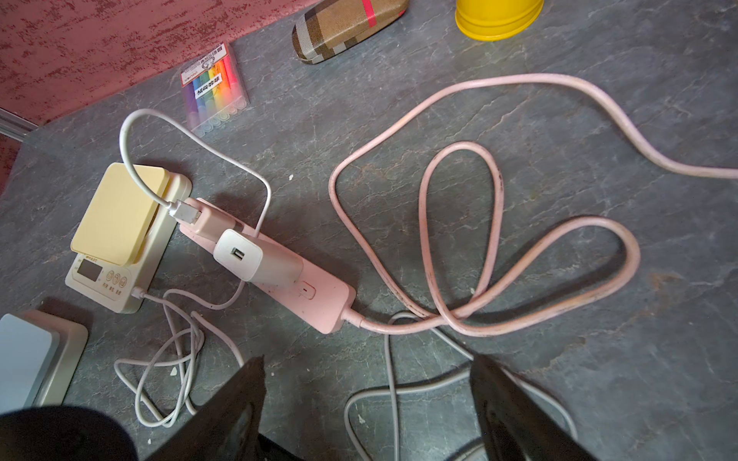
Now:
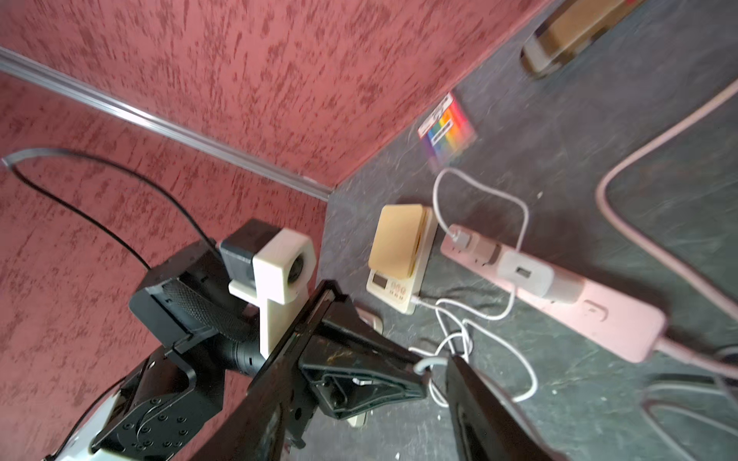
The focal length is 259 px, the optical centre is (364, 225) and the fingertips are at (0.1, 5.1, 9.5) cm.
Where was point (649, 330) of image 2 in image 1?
[340, 303]
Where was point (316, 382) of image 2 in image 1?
out of view
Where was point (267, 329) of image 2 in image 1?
out of view
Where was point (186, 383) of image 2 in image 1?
out of view
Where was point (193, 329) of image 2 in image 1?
out of view
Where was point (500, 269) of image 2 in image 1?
[216, 251]
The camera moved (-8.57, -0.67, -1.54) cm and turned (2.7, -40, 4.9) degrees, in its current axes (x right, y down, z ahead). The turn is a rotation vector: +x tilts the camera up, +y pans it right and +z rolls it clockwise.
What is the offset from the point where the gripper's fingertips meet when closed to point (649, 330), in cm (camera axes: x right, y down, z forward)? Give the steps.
In image 1: (340, 303)
Lens distortion: small
With the camera's turn undone = (340, 303) rotated by (-2.7, 40, -4.9) degrees = (555, 329)
Shift in x = 555 − 649 = -94 px
Pixels from centre = 555 − 364 = 191 px
Depth = (focal length × move right − pixels from centre × move ahead) / shift = (259 × (-8.57) − 191 × (-1.54)) / (-94) = (-2219.63 − (-294.14)) / (-94) = -1925.49 / (-94) = 20.5 cm
Right of the camera ≈ 22.7 cm
Down from the camera ≈ 7.8 cm
From the fingertips = (right, down, depth) − fingertips = (22.7, 7.8, 20.5) − (0.1, 5.1, 9.5) = (22.6, 2.7, 11.0) cm
Between the fingers? no
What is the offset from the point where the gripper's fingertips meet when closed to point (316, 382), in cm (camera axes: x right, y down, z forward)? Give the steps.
In image 1: out of view, so can't triangulate
Depth by eye ≈ 17.3 cm
Right of the camera ≈ -3.2 cm
Down from the camera ≈ 9.8 cm
From the fingertips = (right, down, depth) − fingertips = (-3.2, 9.8, 17.3) − (0.1, 5.1, 9.5) = (-3.3, 4.7, 7.8) cm
Between the fingers? no
